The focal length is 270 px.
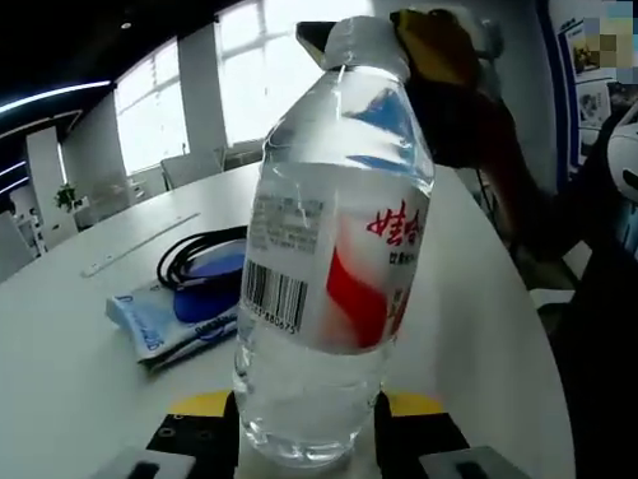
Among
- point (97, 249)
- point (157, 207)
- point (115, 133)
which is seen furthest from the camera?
point (115, 133)

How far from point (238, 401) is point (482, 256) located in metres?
0.28

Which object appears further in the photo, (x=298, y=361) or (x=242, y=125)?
(x=242, y=125)

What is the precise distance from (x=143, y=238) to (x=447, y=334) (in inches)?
20.68

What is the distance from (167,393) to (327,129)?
6.84 inches

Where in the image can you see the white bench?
(38,377)

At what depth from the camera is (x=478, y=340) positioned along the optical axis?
152mm

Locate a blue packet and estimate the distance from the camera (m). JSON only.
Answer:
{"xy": [147, 320], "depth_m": 0.177}

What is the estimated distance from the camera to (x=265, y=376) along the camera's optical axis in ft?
0.24

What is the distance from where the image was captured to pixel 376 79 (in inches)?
2.80

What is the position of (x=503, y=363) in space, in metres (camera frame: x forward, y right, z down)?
(0.128, 0.119, 0.075)

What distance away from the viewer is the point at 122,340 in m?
0.18

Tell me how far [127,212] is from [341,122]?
1.02 meters

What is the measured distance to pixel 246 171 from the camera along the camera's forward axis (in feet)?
3.85

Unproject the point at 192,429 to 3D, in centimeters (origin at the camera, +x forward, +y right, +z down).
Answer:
(6.5, -4.1, 6.1)

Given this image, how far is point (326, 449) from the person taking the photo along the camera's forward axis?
76mm

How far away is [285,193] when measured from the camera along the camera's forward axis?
70 mm

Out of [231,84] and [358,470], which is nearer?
[358,470]

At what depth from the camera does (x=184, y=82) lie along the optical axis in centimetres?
270.7
